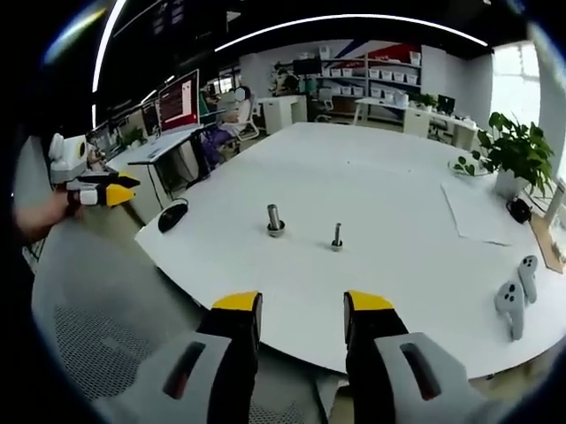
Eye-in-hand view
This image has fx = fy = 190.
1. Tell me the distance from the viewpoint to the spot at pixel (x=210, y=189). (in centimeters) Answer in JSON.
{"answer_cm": 57}
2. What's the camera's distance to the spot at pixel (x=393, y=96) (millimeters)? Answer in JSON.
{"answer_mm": 2518}
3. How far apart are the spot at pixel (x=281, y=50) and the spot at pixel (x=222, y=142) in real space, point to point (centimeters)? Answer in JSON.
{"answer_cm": 455}
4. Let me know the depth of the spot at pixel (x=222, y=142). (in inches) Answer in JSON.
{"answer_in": 82}
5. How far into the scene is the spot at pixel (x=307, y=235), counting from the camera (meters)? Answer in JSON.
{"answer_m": 0.37}
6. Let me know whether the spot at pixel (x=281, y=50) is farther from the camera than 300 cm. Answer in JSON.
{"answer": true}
